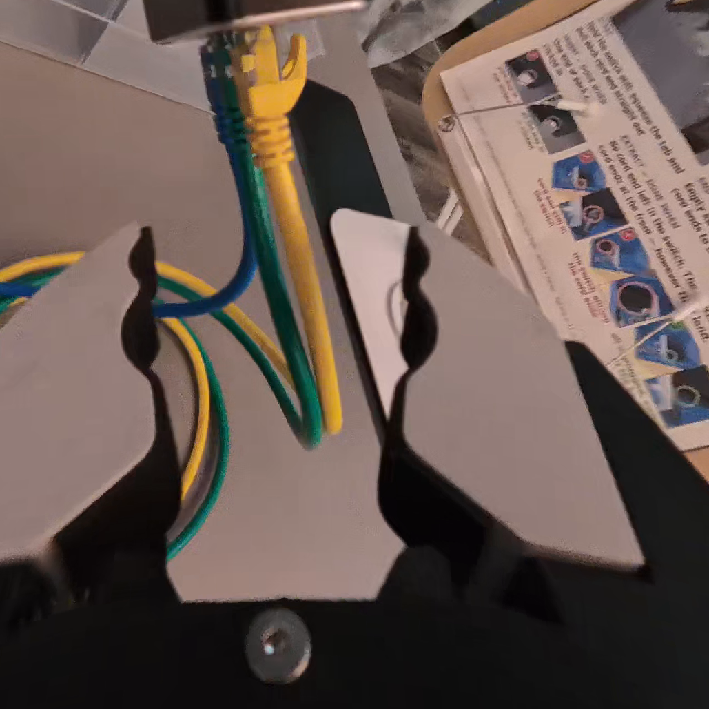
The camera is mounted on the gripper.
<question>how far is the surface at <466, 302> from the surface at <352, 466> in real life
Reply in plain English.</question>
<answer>Going straight from the surface at <352, 466> to the surface at <466, 302> covers 31.3 centimetres.</answer>
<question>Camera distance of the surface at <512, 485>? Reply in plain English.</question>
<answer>The surface at <512, 485> appears at a camera distance of 7.6 centimetres.</answer>
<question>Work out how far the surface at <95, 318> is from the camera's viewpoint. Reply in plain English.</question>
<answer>Seen from the camera, the surface at <95, 318> lies at a depth of 9.2 centimetres.</answer>
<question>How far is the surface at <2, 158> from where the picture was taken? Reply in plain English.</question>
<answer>The camera's distance to the surface at <2, 158> comes out to 27.9 centimetres.</answer>
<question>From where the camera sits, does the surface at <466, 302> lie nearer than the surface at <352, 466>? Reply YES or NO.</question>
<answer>YES</answer>
